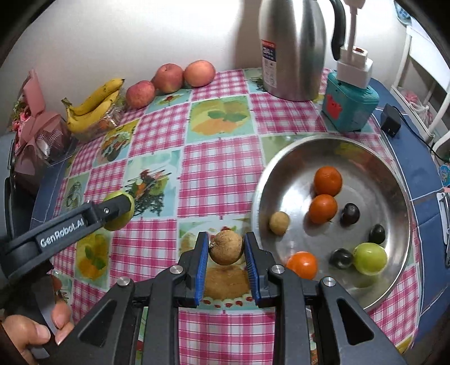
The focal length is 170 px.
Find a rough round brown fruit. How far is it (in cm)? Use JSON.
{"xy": [227, 247], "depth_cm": 10.7}
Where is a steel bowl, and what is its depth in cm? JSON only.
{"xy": [285, 188], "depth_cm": 21.2}
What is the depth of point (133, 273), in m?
0.21
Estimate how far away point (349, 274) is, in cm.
15.5
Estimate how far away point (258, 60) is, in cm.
34.0
